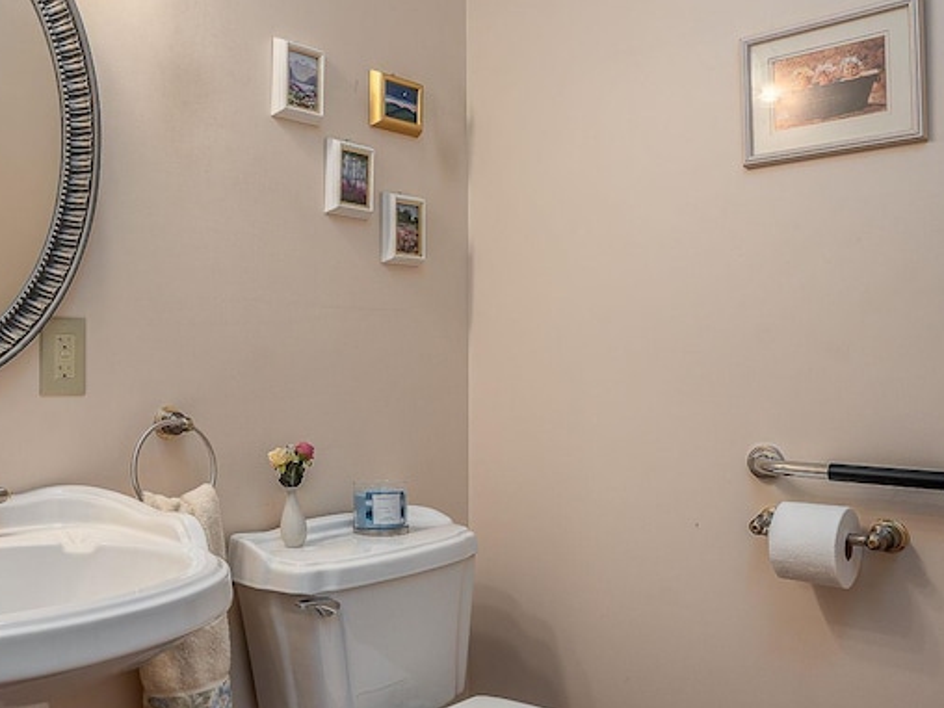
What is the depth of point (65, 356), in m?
1.418
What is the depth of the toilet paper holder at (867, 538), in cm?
144.6
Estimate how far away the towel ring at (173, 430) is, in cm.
153.1
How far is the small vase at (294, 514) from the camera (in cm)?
158.8
